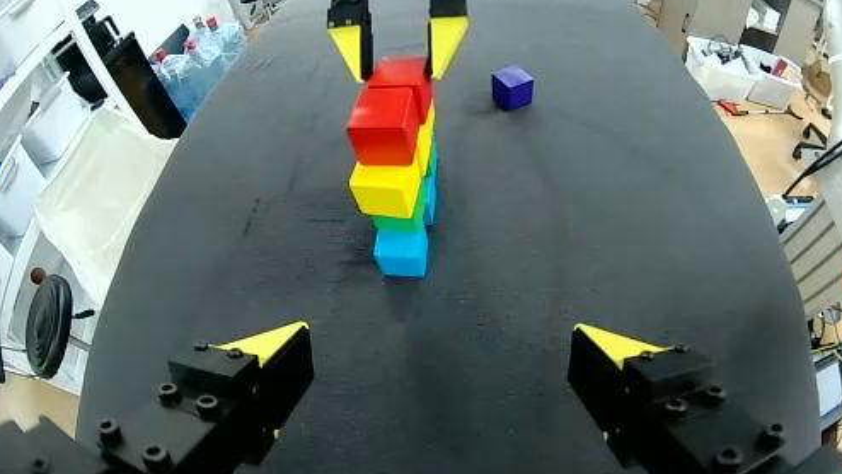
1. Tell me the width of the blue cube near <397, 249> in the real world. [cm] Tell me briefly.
roughly 3 cm
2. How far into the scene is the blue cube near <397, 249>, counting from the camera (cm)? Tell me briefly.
Maybe 23 cm.
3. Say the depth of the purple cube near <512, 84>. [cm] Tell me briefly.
It's about 32 cm away.
